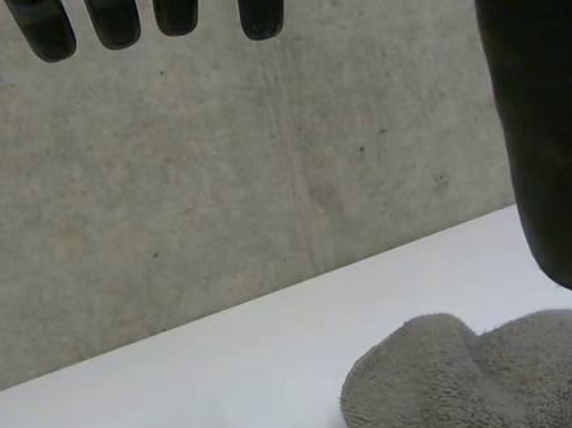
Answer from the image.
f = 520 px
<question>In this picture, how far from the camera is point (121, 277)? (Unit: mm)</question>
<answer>It's about 655 mm away.</answer>
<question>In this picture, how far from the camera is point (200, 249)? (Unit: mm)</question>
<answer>It's about 679 mm away.</answer>
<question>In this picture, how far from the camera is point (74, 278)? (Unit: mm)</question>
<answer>It's about 639 mm away.</answer>
